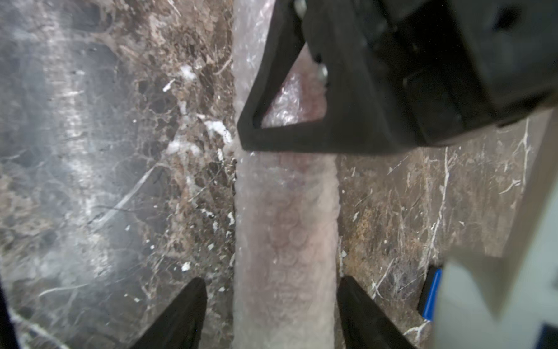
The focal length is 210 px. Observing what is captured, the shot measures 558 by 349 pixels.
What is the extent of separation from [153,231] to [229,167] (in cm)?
6.1

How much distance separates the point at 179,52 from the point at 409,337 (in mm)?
384

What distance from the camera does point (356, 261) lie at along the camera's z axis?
0.22 m

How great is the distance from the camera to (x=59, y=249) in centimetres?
11.3

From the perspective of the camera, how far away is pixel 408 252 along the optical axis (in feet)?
0.83

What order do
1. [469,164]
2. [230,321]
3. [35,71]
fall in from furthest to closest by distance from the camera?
[469,164], [230,321], [35,71]

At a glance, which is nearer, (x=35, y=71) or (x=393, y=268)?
(x=35, y=71)

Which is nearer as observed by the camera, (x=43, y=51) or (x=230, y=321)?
(x=43, y=51)

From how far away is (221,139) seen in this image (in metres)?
0.14

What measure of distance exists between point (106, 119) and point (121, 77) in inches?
0.92

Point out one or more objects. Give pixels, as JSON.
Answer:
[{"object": "tube", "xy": [284, 225]}]

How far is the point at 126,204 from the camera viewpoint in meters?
0.12

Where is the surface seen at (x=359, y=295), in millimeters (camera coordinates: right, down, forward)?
(30, 43, 82)

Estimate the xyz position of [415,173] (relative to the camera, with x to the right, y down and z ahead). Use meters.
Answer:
(0.151, -0.002, 0.238)

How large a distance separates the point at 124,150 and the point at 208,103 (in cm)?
5.6

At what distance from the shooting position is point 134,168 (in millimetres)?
122

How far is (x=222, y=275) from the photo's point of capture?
0.513 ft

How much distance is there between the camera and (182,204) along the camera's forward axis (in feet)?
0.45
